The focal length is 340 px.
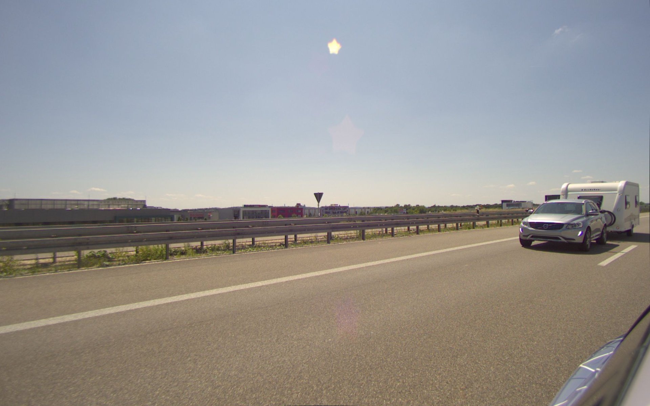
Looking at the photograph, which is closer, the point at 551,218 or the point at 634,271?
the point at 634,271

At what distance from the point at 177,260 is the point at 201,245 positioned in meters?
3.39

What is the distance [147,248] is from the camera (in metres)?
9.60

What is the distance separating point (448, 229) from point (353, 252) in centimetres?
1082

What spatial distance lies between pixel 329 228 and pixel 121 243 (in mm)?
6881

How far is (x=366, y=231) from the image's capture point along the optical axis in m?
15.3

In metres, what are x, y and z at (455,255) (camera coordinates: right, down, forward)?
(3.78, 1.52, 9.44)

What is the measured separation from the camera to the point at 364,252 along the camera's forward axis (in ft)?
32.8

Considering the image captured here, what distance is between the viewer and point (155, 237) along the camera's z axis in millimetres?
8953

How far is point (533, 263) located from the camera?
26.9 feet

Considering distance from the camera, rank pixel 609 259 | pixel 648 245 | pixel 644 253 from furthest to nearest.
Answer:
1. pixel 648 245
2. pixel 644 253
3. pixel 609 259

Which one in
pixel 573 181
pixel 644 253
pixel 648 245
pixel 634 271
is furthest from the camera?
pixel 573 181

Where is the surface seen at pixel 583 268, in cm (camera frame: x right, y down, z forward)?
(590, 149, 754)

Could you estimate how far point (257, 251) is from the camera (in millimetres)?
10126

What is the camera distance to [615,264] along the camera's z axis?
8.09 m

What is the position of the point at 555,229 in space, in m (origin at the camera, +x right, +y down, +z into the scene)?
(7.46, 0.92, 10.67)

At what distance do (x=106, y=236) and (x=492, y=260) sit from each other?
11.0m

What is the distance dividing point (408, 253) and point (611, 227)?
10.7 m

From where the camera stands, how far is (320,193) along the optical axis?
108 feet

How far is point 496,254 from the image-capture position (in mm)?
9574

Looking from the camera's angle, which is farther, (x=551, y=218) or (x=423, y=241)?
(x=423, y=241)

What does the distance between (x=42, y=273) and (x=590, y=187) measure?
20.0 metres

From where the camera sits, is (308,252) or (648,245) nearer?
(308,252)
